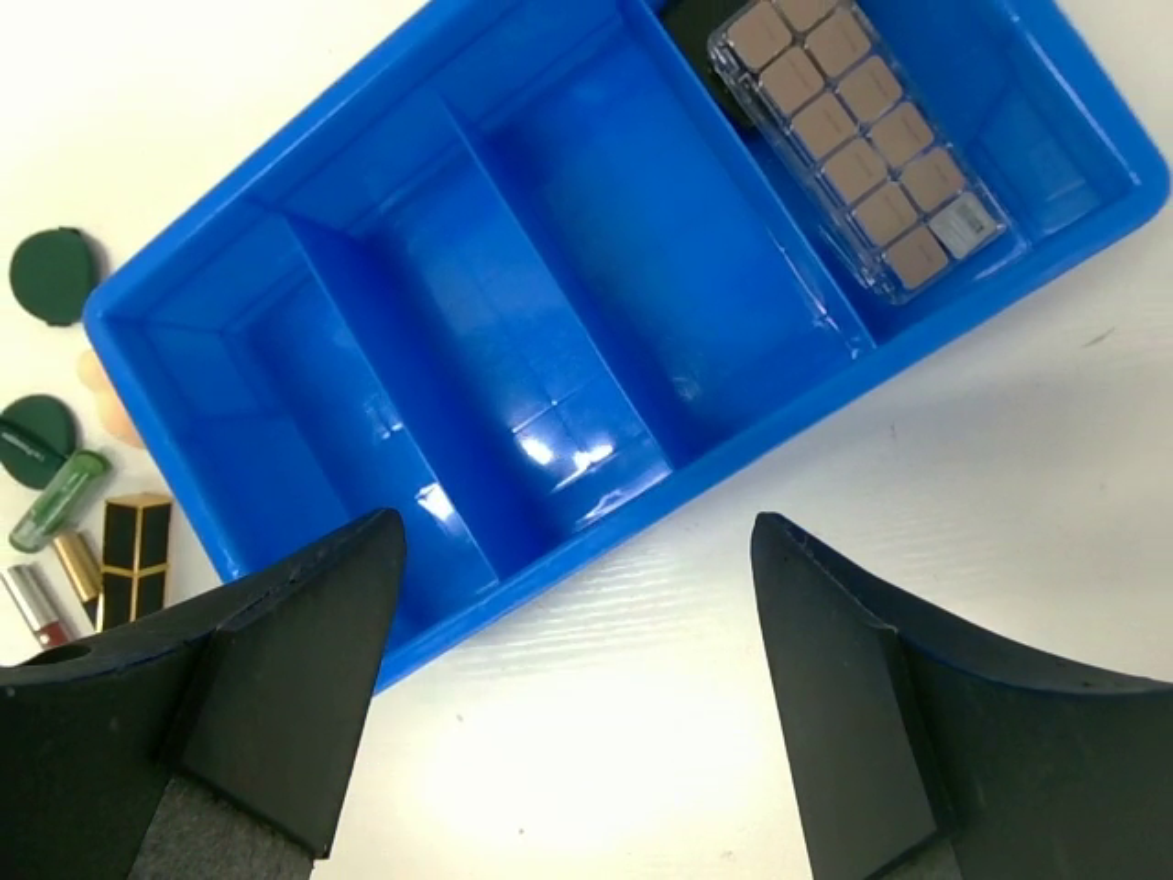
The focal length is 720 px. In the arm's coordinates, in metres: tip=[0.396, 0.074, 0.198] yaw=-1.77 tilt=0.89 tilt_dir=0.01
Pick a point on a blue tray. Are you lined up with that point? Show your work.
Blue tray: pixel (510, 301)
Where the gripper would land if lowered vertically: (655, 490)
Gap right in the image ≈ -0.082 m
Gap up in the image ≈ 0.078 m
Image right, in the arm's axes = (cos(yaw), sin(yaw)) = (cos(-1.77), sin(-1.77)) = (-0.198, -0.980)
Image up, in the arm's axes = (-sin(yaw), cos(yaw)) = (0.980, -0.198)
Move = gap right * image right + gap up * image up = -0.082 * (-0.198, -0.980) + 0.078 * (0.980, -0.198) = (0.093, 0.065) m
Target = tip + move = (0.396, 0.074) + (0.093, 0.065) = (0.489, 0.139) m
Distance to move = sqrt(0.093^2 + 0.065^2) = 0.113 m
Lined up (within 0.02 m)? 0.113 >= 0.02, so no
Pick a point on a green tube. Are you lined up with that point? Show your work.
Green tube: pixel (55, 512)
Where the gripper would land if lowered vertically: (655, 490)
Gap right in the image ≈ -0.337 m
Gap up in the image ≈ -0.025 m
Image right, in the arm's axes = (cos(yaw), sin(yaw)) = (cos(-1.77), sin(-1.77)) = (-0.198, -0.980)
Image up, in the arm's axes = (-sin(yaw), cos(yaw)) = (0.980, -0.198)
Move = gap right * image right + gap up * image up = -0.337 * (-0.198, -0.980) + (-0.025) * (0.980, -0.198) = (0.042, 0.335) m
Target = tip + move = (0.396, 0.074) + (0.042, 0.335) = (0.438, 0.409) m
Distance to move = sqrt(0.042^2 + 0.335^2) = 0.338 m
Lined up (within 0.02 m)? 0.338 >= 0.02, so no
